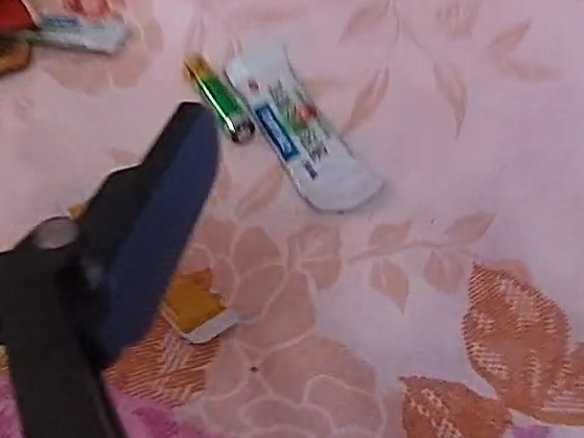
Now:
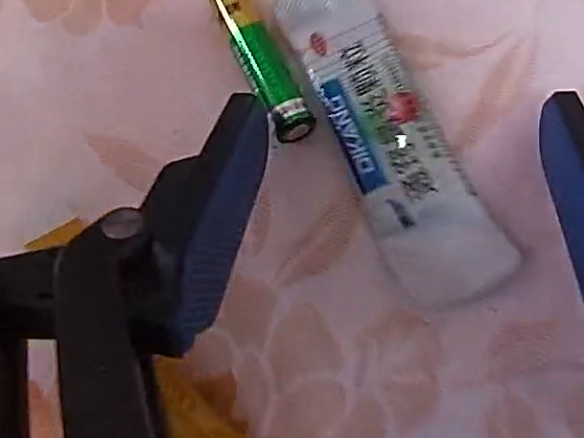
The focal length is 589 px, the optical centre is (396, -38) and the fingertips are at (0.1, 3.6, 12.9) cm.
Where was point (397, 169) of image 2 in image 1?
[306, 146]
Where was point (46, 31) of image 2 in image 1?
[70, 92]
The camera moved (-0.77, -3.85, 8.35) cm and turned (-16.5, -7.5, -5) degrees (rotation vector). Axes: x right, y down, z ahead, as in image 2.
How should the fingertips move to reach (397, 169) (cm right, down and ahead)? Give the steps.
In image 1: (306, 146)
Lens distortion: small
With the camera's turn undone = (306, 146) rotated by (16.5, 7.5, 5) degrees = (379, -35)
Shift in y = -35 - 169 = -204 px
Pixels from centre = -35 - (-38) = 3 px
Depth = (focal length × move down - pixels from centre × move ahead) / shift = (589 × (-3.85) - 3 × 8.35) / (-204) = (-2267.65 - 25.05) / (-204) = -2292.7 / (-204) = 11.2 cm
Right of the camera ≈ 0.0 cm
Down from the camera ≈ 4.2 cm
Offset = (right, down, depth) - fingertips = (0.0, 4.2, 11.2) - (0.1, 3.6, 12.9) = (-0.1, 0.6, -1.7) cm
Would the fingertips close on that exact spot? yes
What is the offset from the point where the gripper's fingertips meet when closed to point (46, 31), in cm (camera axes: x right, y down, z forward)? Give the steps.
In image 1: (70, 92)
Lens distortion: too large to triangulate
Estimated depth ≈ 13.6 cm
Right of the camera ≈ -9.3 cm
Down from the camera ≈ 1.8 cm
Offset = (right, down, depth) - fingertips = (-9.3, 1.8, 13.6) - (0.1, 3.6, 12.9) = (-9.4, -1.8, 0.7) cm
Would the fingertips close on that exact spot? no
